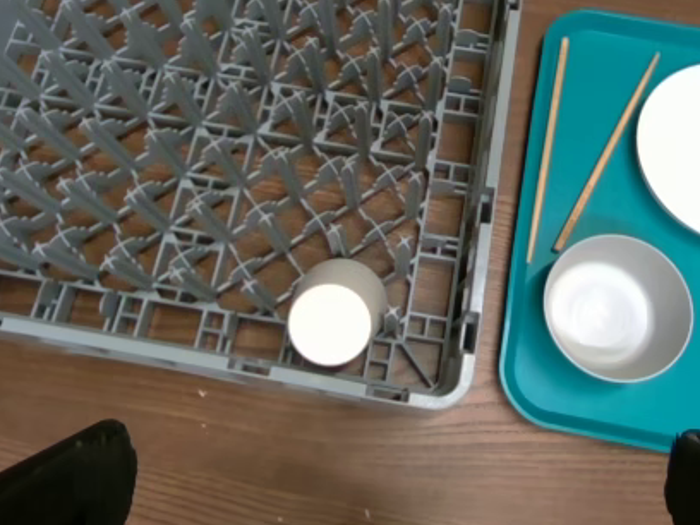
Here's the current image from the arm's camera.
Query: Which of the dish rack at pixel (167, 122) and the small cup at pixel (338, 307) is at the front, depth-wise?
Result: The small cup
Query: The bowl at pixel (616, 295) — how wide is it in reality, in cm?
Result: 11.6 cm
Query: From this vantage point, how far off is the bowl at pixel (616, 295), in cm?
Result: 48.7 cm
